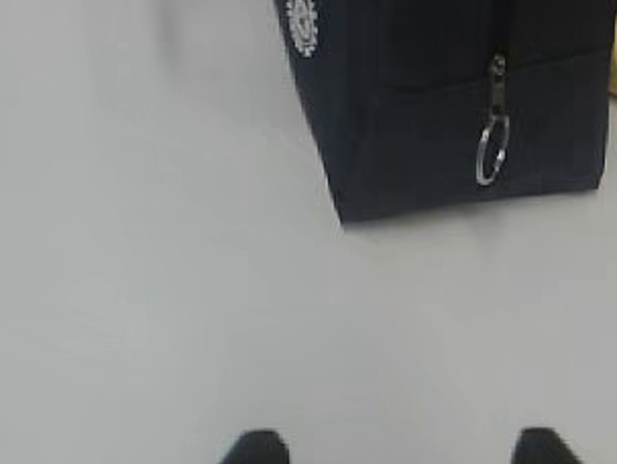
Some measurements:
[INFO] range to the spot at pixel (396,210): 40.8 centimetres
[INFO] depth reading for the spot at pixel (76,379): 37.6 centimetres
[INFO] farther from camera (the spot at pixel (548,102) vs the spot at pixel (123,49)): The spot at pixel (123,49)
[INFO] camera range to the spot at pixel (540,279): 40.2 centimetres
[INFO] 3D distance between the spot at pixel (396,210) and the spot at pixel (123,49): 16.4 centimetres
